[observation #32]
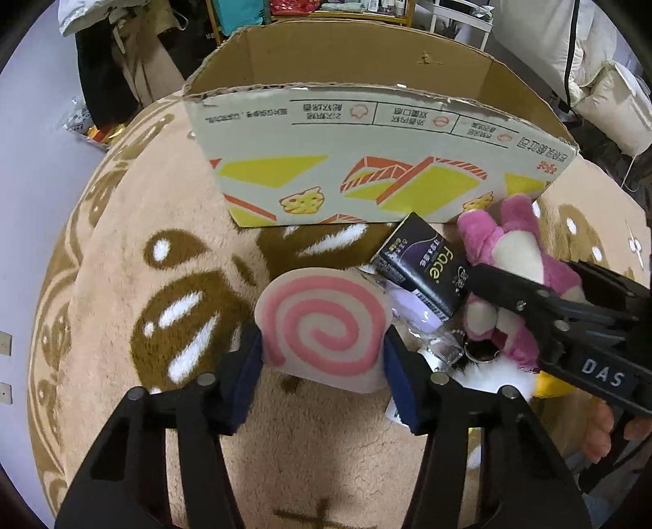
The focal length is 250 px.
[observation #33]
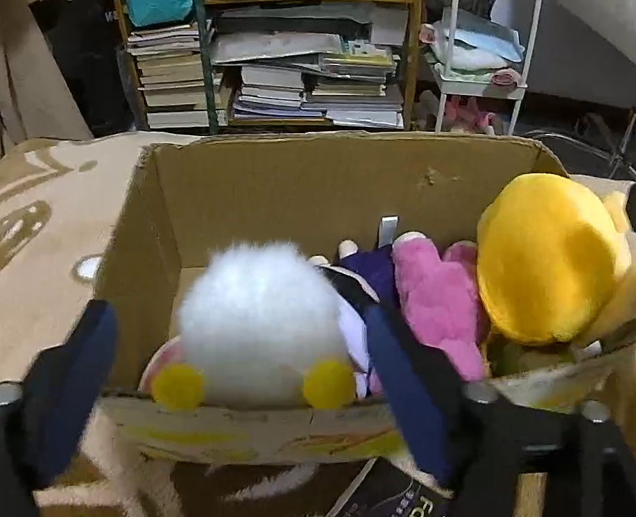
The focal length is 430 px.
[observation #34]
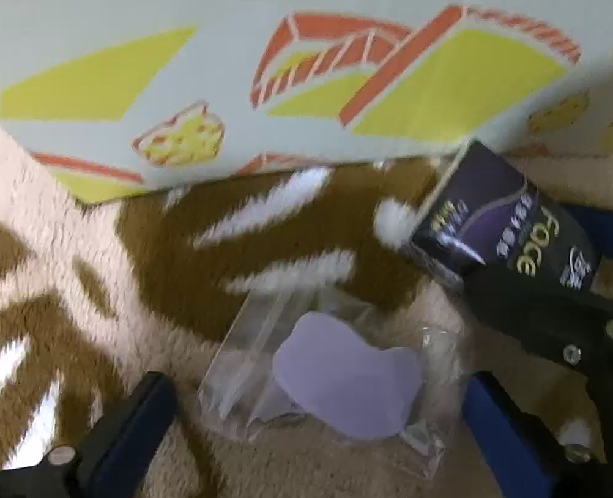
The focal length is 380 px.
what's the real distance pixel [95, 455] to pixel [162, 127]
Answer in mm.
85
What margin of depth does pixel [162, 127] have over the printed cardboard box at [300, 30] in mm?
24
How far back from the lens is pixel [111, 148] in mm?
98
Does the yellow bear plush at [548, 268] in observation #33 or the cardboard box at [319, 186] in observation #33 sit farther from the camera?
cardboard box
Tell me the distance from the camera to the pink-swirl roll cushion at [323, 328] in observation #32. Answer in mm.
111
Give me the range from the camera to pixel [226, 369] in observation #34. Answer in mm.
114
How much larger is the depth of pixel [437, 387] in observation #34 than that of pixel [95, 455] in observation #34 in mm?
42
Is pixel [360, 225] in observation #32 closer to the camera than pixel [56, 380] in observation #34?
no
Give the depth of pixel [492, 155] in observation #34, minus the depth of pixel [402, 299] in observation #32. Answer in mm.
-43
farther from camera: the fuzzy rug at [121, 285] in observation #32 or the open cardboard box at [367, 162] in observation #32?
fuzzy rug
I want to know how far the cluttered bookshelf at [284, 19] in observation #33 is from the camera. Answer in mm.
878
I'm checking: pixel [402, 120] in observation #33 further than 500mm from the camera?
yes
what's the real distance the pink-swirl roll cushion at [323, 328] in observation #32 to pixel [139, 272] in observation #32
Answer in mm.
162
